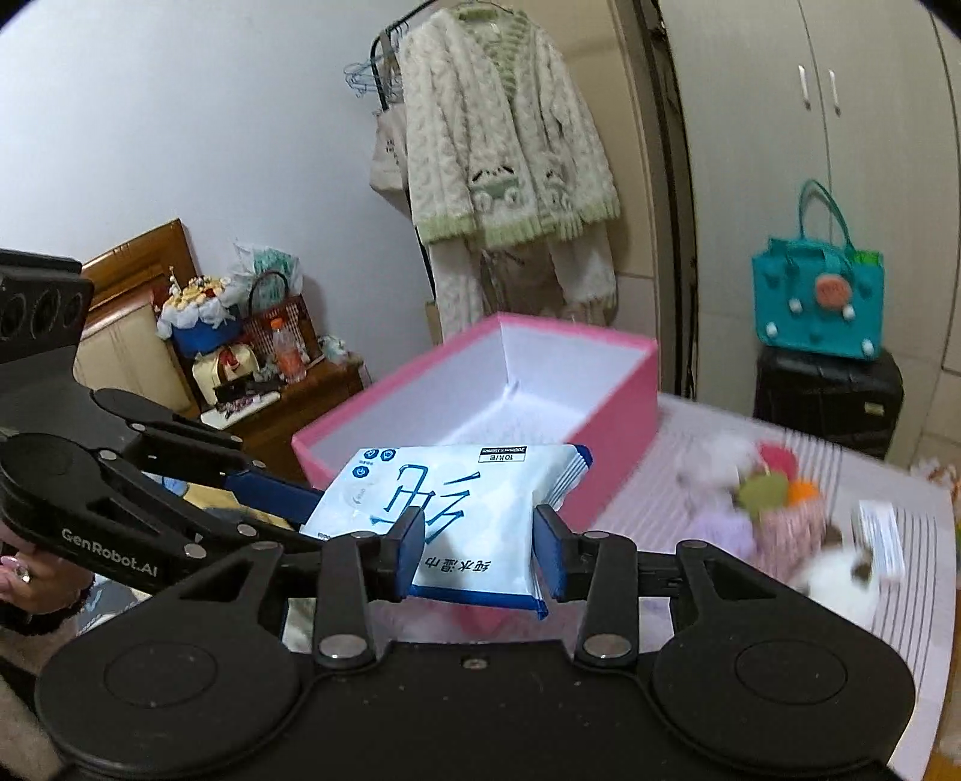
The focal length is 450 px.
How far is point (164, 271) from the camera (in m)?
1.03
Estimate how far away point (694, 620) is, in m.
0.06
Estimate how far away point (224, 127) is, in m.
1.01
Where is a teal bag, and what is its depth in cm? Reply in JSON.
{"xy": [818, 294], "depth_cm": 64.6}
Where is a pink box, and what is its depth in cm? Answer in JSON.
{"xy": [515, 381], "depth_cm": 55.3}
